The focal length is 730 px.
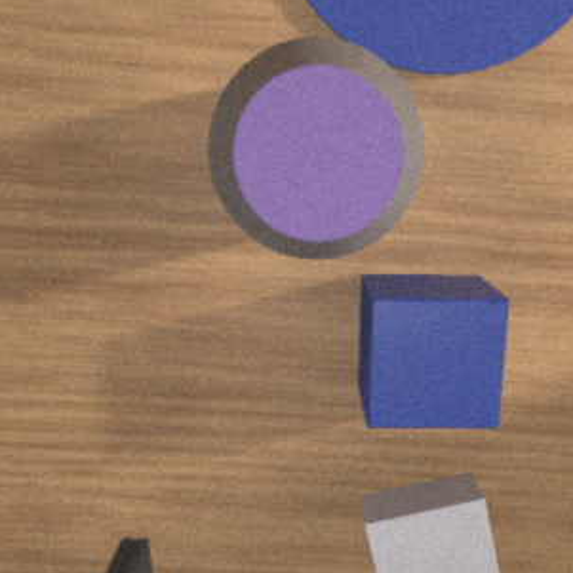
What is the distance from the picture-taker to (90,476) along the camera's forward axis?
0.839ft

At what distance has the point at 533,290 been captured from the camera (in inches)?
9.40

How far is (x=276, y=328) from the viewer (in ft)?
0.80

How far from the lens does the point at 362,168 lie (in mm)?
129

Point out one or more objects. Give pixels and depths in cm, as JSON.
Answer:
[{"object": "cube", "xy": [431, 351], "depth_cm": 20.3}, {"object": "bottle", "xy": [316, 147], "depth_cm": 12.9}]

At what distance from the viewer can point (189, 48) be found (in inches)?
8.94

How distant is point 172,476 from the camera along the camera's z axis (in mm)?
255

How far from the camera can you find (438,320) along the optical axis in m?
0.20

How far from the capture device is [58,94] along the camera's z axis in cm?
23.1
